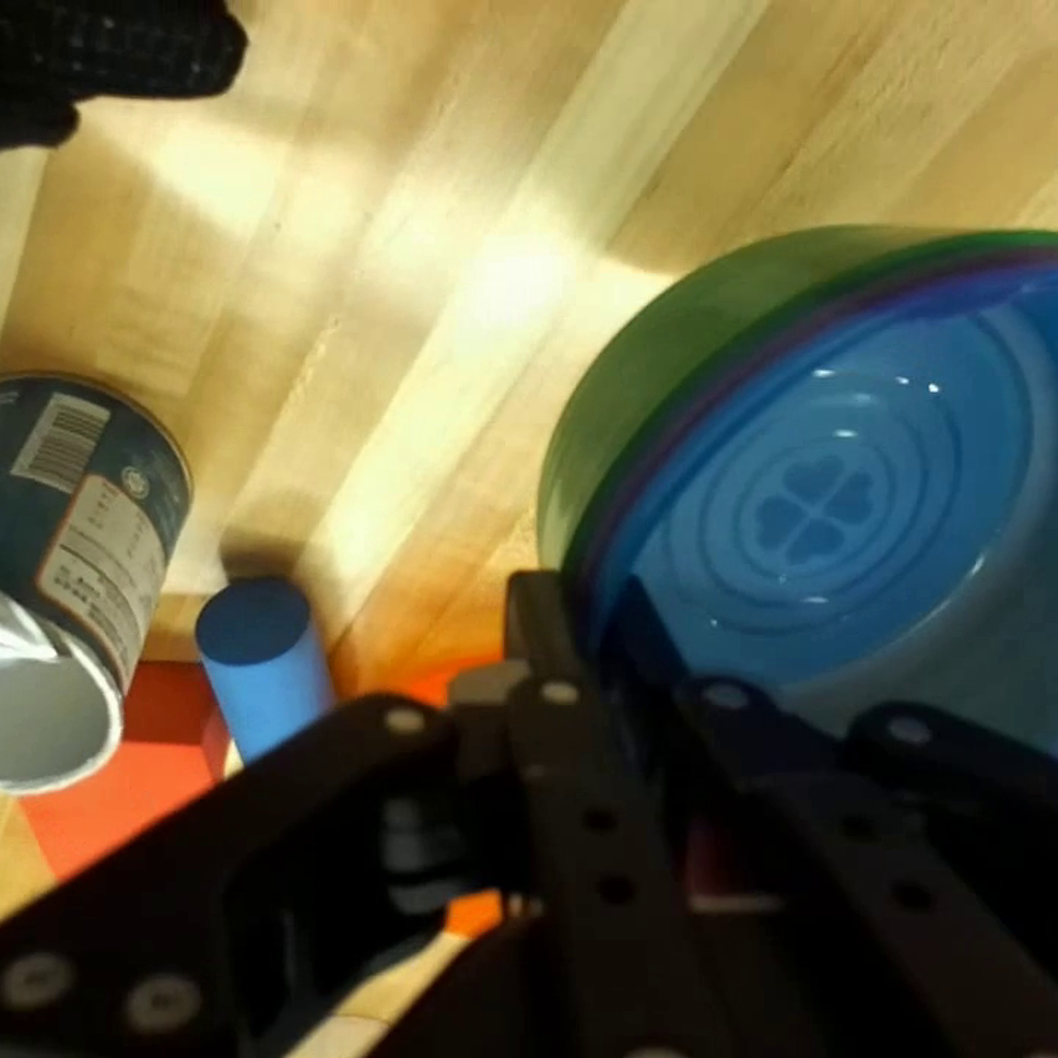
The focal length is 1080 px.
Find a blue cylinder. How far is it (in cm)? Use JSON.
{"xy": [265, 660], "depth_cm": 33.0}
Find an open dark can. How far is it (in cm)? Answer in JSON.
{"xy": [66, 516], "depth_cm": 27.4}
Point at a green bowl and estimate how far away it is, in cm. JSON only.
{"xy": [697, 329], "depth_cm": 15.9}
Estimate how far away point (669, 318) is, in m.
0.170
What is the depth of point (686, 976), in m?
0.075
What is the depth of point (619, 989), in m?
0.073
